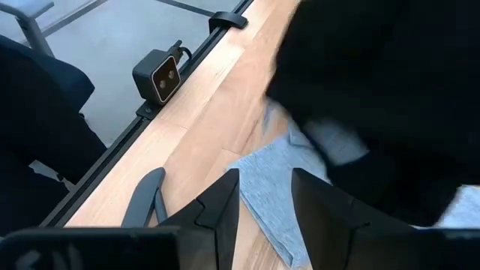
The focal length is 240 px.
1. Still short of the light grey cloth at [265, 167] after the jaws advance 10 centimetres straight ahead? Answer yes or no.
yes
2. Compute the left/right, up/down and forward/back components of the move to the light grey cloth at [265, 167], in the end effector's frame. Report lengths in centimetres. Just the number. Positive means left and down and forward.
-1.6, 6.6, 13.6
